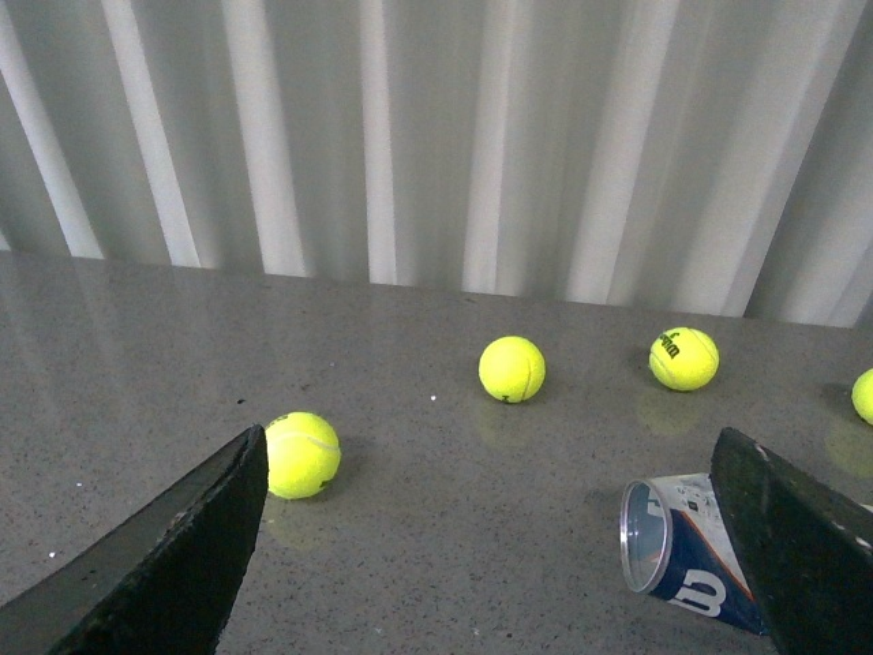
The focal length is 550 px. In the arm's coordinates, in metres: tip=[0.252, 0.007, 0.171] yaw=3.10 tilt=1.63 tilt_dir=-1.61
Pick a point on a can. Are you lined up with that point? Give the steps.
Can: pixel (671, 558)
Where the gripper would land if it went straight down: below the image
Offset right in the image: about 0.133 m
Offset up in the image: about 0.144 m
Image right, in the arm's axes = (cos(yaw), sin(yaw)) = (cos(3.10), sin(3.10)) = (-0.999, 0.042)
Image up, in the arm's axes = (-sin(yaw), cos(yaw)) = (-0.042, -0.999)
Move = offset right * image right + offset up * image up = 0.133 * (-0.999, 0.042) + 0.144 * (-0.042, -0.999) = (-0.139, -0.138) m
Target = tip + move = (0.252, 0.007) + (-0.139, -0.138) = (0.113, -0.131) m
Length of the move = sqrt((-0.139)^2 + (-0.138)^2) = 0.196 m
Lined up (within 0.02 m)? 0.196 >= 0.02, so no
